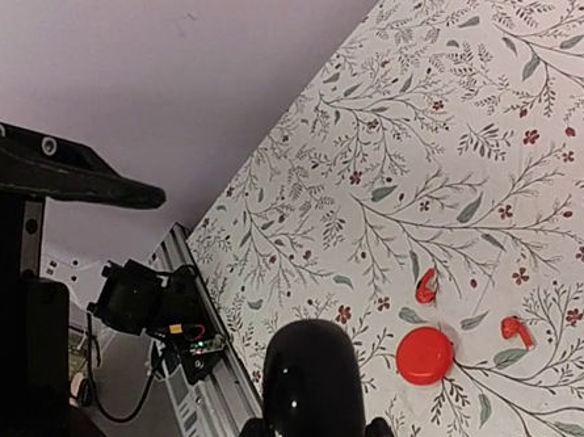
The z-distance from the camera to the surface at x=204, y=76 is 67.9cm.
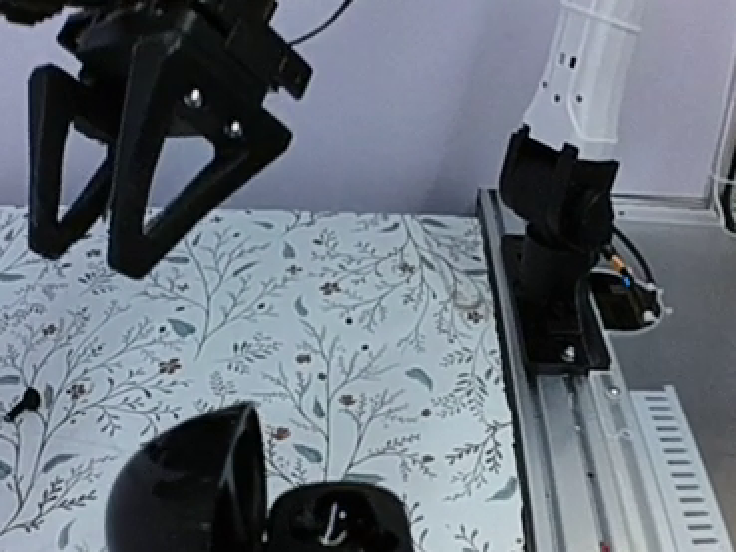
The z-distance from the camera to the surface at x=469, y=202 is 77.5cm.
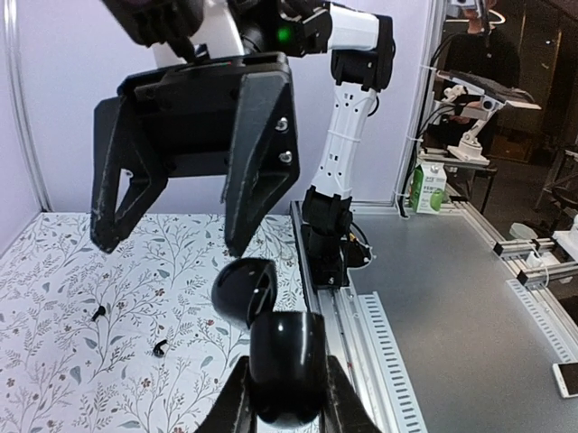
The z-distance from the camera to the surface at x=409, y=110 is 68.8cm.
